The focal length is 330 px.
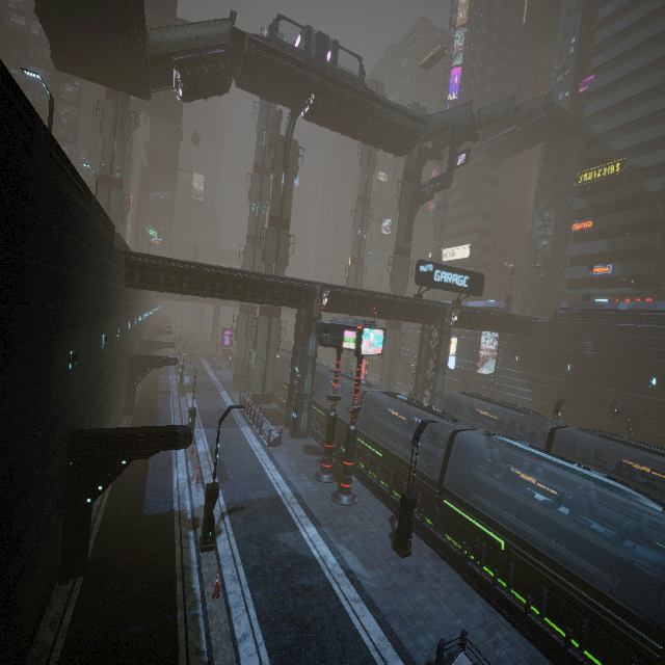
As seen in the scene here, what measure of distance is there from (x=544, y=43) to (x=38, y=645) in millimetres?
92512

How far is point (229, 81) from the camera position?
26.7 m

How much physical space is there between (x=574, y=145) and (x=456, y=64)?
99.8 ft

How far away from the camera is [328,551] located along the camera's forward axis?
1371 centimetres

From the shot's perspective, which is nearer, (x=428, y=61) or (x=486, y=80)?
(x=428, y=61)

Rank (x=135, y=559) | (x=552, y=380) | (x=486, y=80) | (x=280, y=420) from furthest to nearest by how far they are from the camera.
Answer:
(x=486, y=80)
(x=552, y=380)
(x=280, y=420)
(x=135, y=559)

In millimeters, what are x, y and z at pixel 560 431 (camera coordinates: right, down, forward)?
(12604, 5484, 18375)

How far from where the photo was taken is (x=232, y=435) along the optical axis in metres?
25.1

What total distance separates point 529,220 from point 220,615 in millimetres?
75649

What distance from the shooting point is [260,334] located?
33.7m

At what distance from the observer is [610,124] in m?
40.6

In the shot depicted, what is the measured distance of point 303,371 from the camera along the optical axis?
84.2ft

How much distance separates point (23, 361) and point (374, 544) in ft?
46.2

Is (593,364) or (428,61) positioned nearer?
(593,364)

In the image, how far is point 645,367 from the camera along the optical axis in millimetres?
28375

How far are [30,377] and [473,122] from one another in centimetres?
4230

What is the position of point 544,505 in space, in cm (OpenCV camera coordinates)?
(791, 644, 1238)

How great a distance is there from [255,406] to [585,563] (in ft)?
82.8

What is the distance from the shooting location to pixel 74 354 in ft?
35.3

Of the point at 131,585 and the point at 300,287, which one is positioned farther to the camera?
the point at 300,287

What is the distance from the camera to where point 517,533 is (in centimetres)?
1277

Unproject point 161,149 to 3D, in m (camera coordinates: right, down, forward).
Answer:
(-32.96, -35.37, 64.12)

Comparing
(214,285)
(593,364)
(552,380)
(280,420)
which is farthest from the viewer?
(552,380)
